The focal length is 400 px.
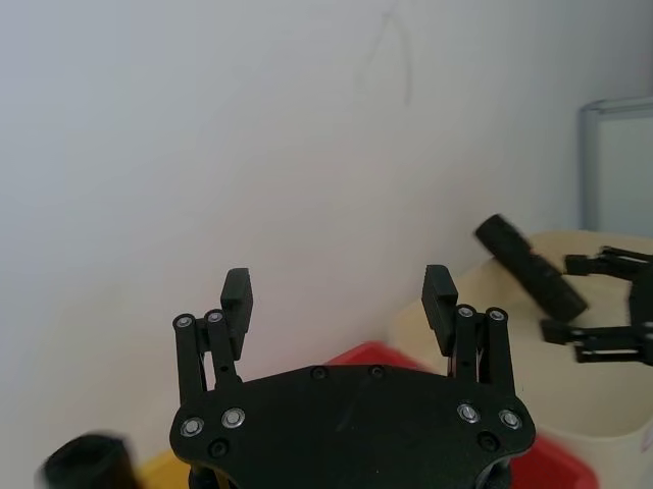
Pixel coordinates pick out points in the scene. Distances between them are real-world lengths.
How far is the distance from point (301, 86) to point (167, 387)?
1.096ft

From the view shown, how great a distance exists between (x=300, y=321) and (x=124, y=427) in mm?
207

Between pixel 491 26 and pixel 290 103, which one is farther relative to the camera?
pixel 491 26

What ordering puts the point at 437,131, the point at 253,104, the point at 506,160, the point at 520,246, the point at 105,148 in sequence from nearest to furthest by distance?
the point at 105,148, the point at 253,104, the point at 520,246, the point at 437,131, the point at 506,160

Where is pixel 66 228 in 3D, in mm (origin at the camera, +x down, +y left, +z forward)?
(-14, 211, 324)

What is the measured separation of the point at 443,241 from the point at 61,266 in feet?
1.569

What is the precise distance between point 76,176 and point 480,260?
0.559 metres

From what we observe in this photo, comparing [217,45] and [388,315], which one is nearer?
[217,45]

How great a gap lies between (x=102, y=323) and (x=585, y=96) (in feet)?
2.694

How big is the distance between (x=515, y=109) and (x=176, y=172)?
1.736 feet

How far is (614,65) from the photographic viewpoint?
741mm

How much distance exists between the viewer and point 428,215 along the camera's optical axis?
0.574 metres

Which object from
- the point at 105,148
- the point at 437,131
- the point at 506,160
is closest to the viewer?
the point at 105,148

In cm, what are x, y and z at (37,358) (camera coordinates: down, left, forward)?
(9.3, 23.8, 32.8)

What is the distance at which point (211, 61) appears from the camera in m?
0.357

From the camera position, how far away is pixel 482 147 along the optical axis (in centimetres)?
60.2

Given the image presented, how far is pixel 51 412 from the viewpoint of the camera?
339mm

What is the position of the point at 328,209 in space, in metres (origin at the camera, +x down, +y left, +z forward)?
(-0.044, -0.003, 0.479)

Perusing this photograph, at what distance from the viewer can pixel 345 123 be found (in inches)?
18.32

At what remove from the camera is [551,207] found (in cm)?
72.2

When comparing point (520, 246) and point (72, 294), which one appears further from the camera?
point (520, 246)

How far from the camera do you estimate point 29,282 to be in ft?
1.039

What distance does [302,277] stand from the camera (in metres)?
0.474
